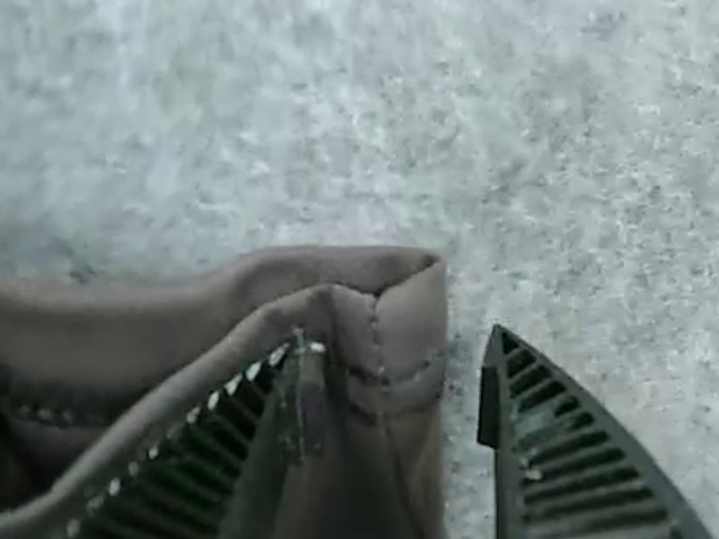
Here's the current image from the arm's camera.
(1) Find out if the folded hem at <360, 324> is farther than 5 cm from the camera
Reply YES or NO.
Solution: YES
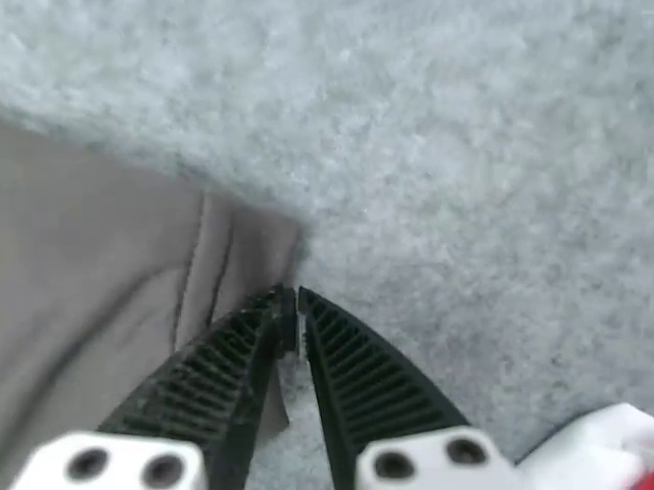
(2) Find out if the shirt at <92, 255> is farther than 7 cm from the camera
Reply YES or NO.
Solution: YES
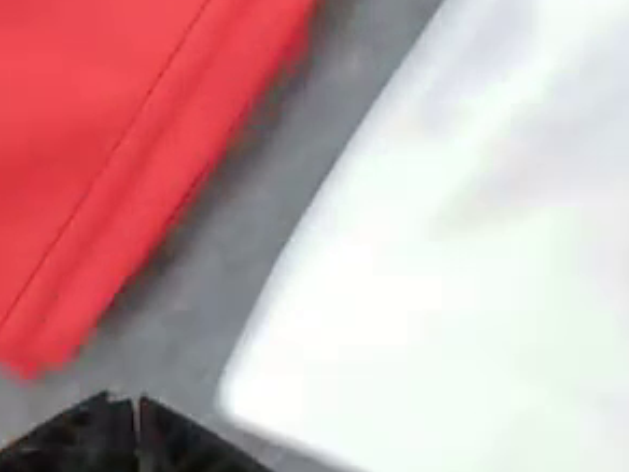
(3) Find out if the folded white shirt at <589, 292> is farther than 35 cm from the camera
Reply YES or NO.
Solution: NO
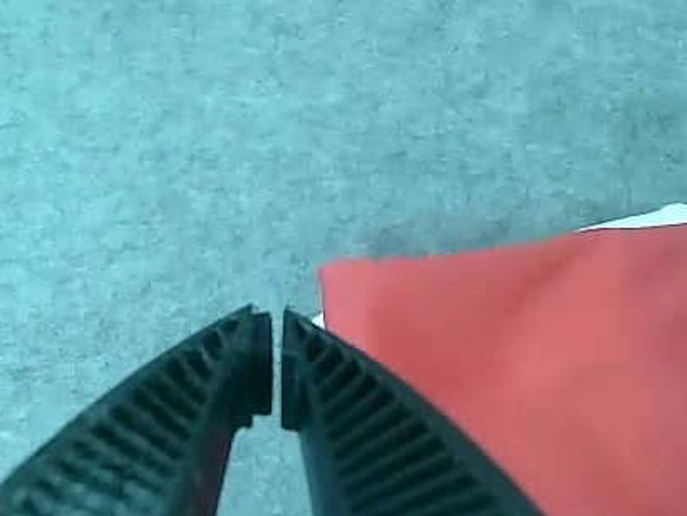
(4) Find out if the folded red shirt at <594, 377> is farther than 20 cm from the camera
Reply YES or NO.
Solution: YES
